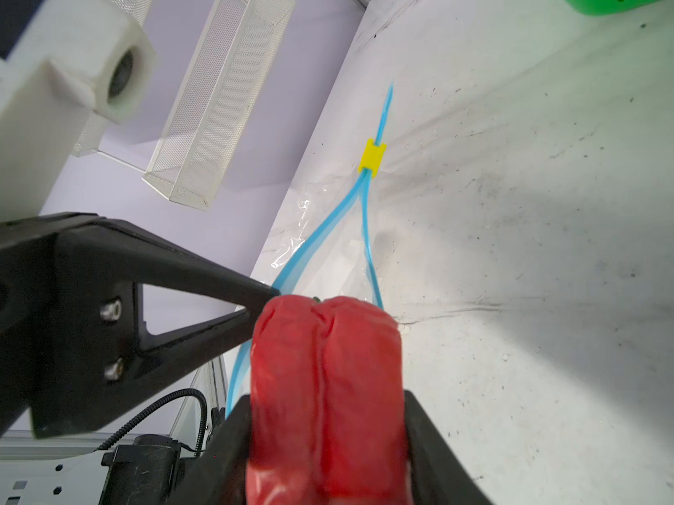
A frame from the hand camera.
Prompt: Find the distance between point (x=122, y=410) and point (x=566, y=396). [centimeters]
Response: 20.0

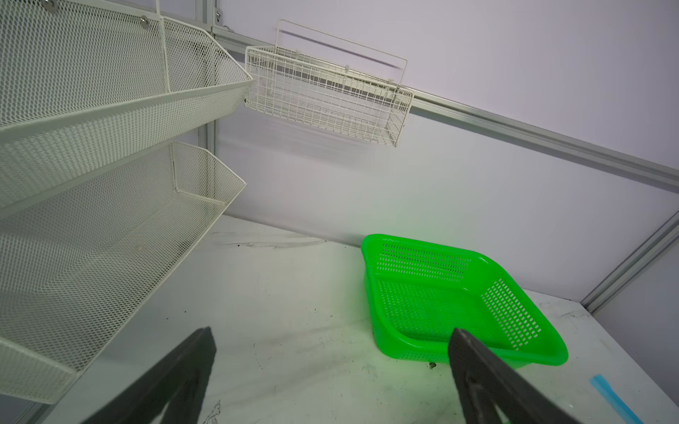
Prompt: Find the distance between point (x=459, y=173) and point (x=371, y=174). [centimeters]
Response: 21.6

